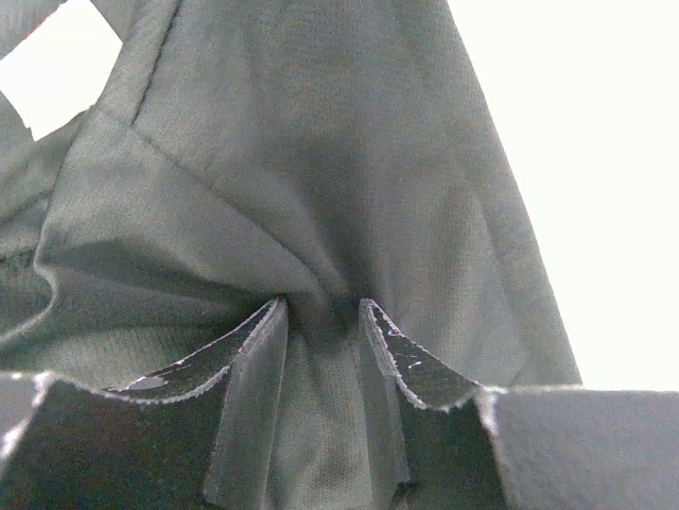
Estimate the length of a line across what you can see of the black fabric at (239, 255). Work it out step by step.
Physical span ~ 17.3 cm
Endpoints: (35, 255), (539, 255)
Span in the image = 539 - 35 = 504 px
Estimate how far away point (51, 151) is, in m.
0.112
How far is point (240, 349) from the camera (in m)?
0.095
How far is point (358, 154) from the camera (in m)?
0.131
